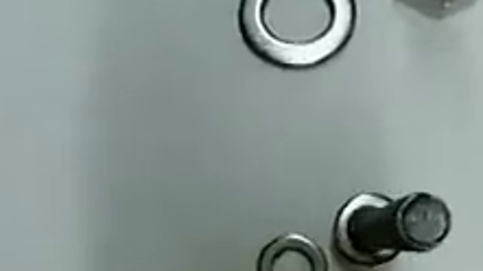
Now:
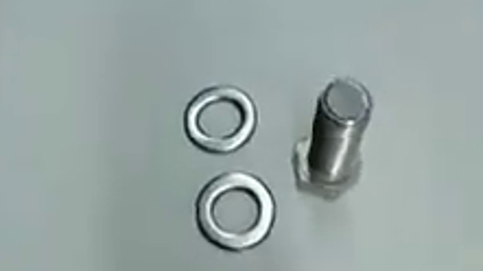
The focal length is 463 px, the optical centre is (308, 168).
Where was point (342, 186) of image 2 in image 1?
[454, 0]
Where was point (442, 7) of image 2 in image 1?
out of view
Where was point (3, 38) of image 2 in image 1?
out of view
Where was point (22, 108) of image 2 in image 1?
out of view
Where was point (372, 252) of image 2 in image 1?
out of view
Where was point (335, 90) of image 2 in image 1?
out of view
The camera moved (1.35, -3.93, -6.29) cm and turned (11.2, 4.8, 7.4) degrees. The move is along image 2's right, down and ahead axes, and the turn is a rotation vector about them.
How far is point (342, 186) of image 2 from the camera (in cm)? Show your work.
In image 1: (454, 0)
Lens distortion: too large to triangulate
Estimated depth ≈ 20.9 cm
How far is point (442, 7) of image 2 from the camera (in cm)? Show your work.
In image 1: out of view, so can't triangulate
Estimated depth ≈ 26.5 cm
